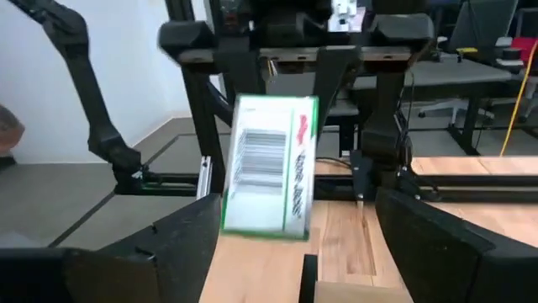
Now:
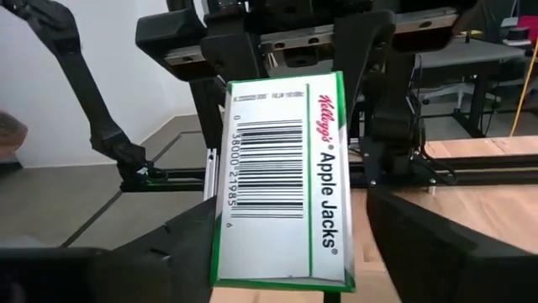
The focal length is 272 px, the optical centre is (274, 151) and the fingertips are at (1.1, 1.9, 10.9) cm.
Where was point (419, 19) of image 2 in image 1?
[382, 53]
